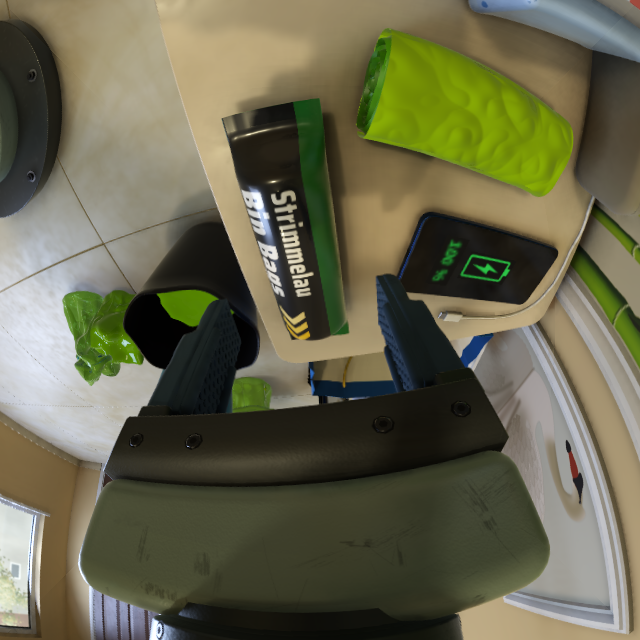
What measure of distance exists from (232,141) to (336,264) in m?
0.10

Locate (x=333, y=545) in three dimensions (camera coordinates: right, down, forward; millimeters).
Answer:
(2, 36, 39)

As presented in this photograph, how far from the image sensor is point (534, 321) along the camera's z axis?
31.4 cm

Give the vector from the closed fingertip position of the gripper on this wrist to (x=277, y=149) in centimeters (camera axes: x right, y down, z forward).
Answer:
(-1.3, -8.0, -2.1)

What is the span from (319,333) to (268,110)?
15.0 centimetres

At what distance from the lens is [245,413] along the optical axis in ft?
0.22

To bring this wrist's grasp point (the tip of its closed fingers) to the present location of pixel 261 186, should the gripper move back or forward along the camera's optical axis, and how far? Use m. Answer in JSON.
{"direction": "back", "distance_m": 0.021}

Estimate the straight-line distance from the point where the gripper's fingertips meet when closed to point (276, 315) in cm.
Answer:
12.6

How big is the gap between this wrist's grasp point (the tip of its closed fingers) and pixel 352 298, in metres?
0.12

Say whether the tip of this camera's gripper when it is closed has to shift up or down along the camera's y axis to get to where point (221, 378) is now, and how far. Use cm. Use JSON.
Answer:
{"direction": "down", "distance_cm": 3.1}

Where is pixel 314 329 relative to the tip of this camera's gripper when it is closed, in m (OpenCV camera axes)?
(0.004, 0.012, 0.059)

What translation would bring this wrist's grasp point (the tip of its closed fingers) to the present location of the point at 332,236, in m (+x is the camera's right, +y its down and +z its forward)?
(0.015, -0.044, 0.017)

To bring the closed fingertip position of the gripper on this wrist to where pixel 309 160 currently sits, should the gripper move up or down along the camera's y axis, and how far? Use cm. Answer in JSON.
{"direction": "up", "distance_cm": 7.3}

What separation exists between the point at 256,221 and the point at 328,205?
4.0 cm

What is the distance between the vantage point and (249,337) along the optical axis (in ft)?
1.82

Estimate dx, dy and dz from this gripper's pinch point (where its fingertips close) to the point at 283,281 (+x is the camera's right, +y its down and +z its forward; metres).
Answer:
(-0.014, -0.018, 0.027)

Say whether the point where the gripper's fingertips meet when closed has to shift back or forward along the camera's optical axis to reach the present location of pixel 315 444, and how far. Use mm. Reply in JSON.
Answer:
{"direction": "back", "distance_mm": 95}

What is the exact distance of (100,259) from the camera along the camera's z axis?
1.952ft

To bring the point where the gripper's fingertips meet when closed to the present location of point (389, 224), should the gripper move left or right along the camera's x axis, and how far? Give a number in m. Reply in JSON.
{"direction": "right", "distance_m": 0.060}

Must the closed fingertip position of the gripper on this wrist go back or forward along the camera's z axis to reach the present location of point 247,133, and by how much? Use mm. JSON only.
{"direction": "back", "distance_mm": 19}
